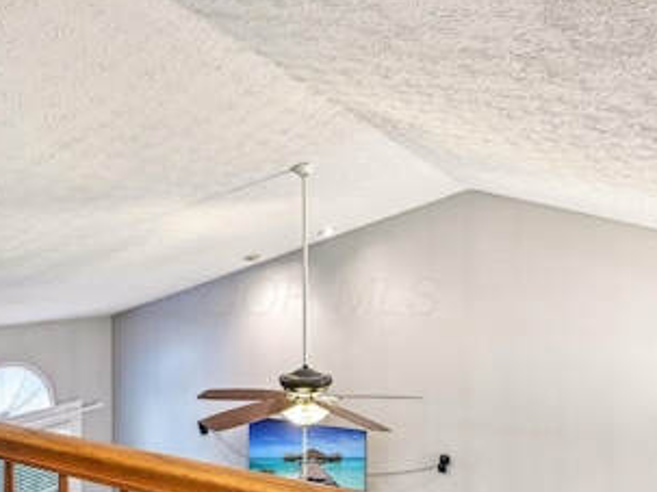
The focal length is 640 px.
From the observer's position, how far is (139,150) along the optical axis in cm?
270

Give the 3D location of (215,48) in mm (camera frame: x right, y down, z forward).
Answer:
(-368, -630, 2108)

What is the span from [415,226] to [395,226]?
19 centimetres

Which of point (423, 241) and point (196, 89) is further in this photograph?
point (423, 241)

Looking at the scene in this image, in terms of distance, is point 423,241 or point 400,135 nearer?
point 400,135

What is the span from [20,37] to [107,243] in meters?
2.39

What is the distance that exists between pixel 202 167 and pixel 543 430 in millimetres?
3713

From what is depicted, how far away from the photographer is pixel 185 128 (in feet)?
8.64

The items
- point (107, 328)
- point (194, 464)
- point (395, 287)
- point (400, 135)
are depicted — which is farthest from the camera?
point (107, 328)

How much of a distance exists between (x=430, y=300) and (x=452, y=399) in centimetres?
90

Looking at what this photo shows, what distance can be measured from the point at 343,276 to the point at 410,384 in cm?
120

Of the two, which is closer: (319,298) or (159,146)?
(159,146)

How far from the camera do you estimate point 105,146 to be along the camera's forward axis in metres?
2.56

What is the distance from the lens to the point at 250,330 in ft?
21.4

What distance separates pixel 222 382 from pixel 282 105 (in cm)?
451

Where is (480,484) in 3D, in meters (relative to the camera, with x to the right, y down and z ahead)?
(1.30, 2.06, 5.44)

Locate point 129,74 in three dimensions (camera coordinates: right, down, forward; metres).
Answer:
(-0.65, -0.55, 2.11)

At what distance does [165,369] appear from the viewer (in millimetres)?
6912

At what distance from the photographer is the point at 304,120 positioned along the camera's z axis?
115 inches

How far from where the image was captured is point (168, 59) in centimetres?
209

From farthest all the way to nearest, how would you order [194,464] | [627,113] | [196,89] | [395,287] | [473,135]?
[395,287]
[473,135]
[196,89]
[627,113]
[194,464]

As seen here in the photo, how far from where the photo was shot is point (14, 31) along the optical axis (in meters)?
1.73

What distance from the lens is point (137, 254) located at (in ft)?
15.0
